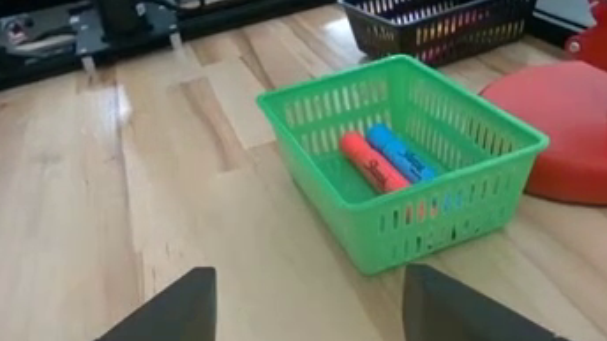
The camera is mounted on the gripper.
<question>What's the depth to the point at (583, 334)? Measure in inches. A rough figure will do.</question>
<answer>Maybe 10 in.</answer>
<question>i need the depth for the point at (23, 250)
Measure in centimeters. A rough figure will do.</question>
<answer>Looks like 38 cm.</answer>
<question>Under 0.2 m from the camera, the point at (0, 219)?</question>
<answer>No.</answer>
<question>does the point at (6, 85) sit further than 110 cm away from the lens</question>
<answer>No.</answer>
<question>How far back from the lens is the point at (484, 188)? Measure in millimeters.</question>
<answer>I'd say 294 mm.</answer>
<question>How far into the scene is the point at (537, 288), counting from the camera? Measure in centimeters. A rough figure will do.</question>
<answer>Its depth is about 29 cm.</answer>
